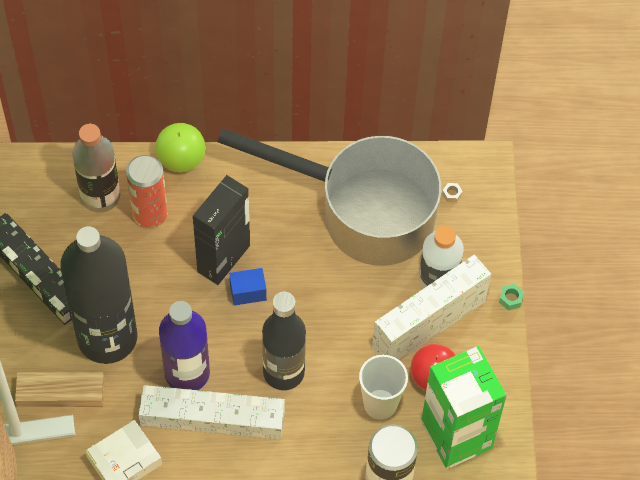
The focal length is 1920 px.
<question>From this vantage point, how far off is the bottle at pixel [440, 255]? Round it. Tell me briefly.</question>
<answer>2.7 m or so.</answer>
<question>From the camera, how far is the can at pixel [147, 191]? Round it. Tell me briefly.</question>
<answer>Roughly 2.8 m.</answer>
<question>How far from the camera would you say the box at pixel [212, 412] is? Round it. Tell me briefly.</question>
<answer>It's roughly 2.7 m from the lens.</answer>
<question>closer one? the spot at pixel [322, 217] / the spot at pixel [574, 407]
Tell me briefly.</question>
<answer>The spot at pixel [322, 217] is closer.</answer>
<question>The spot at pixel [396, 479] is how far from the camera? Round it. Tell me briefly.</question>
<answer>The camera is 2.6 m from the spot at pixel [396, 479].</answer>
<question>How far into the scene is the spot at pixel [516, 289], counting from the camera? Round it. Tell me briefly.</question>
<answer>It's 2.8 m away.</answer>
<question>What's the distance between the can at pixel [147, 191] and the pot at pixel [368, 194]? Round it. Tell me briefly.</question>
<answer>Estimated: 0.3 m.</answer>
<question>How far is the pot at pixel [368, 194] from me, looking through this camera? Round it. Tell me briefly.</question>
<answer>Estimated at 2.9 m.</answer>
